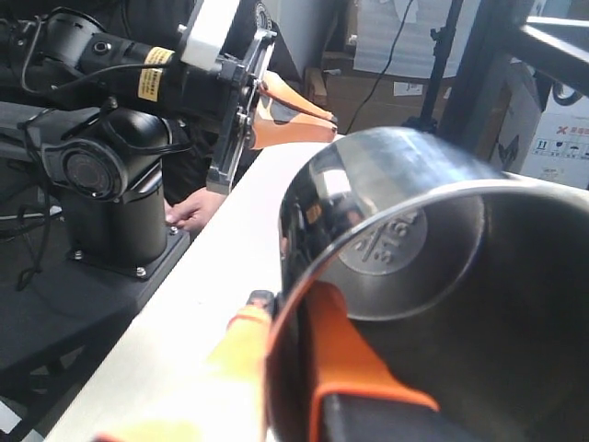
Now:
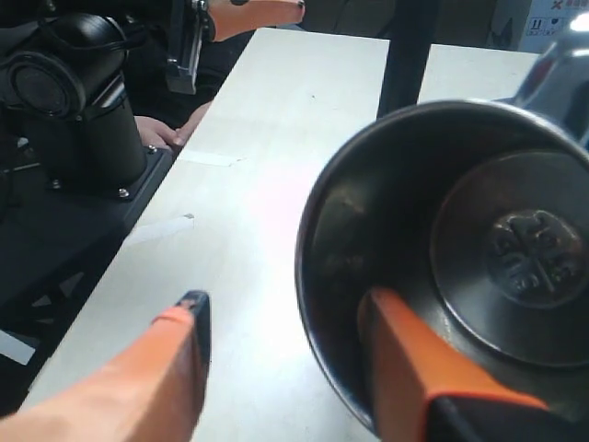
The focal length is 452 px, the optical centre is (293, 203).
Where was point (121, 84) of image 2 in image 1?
[159, 172]
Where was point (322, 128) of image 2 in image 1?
hidden
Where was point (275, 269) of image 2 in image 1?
hidden
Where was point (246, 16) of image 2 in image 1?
[283, 133]
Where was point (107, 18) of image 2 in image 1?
[162, 120]
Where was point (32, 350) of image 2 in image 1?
[18, 419]
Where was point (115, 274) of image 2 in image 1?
[120, 355]
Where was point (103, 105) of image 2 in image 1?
[140, 190]
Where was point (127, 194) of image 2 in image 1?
[144, 273]
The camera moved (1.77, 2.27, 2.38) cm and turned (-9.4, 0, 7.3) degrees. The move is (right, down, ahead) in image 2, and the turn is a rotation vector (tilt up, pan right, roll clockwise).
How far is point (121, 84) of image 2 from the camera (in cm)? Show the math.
In image 1: (159, 172)
Lens distortion: small
Corrected for the turn = (159, 172) rotated by (9.4, 0, -7.3) degrees = (148, 114)
Shift in y = 114 - 84 = 30 px
Pixels from centre = 114 - 203 = -89 px
Depth = (focal length · move down - pixels from centre · move ahead) / shift = (452 · 2.27 - (-89) · 2.38) / 30 = (1026.04 - (-211.82)) / 30 = 1237.86 / 30 = 41.3 cm
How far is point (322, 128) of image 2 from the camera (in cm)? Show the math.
In image 1: hidden, so can't triangulate
Depth ≈ 59.0 cm
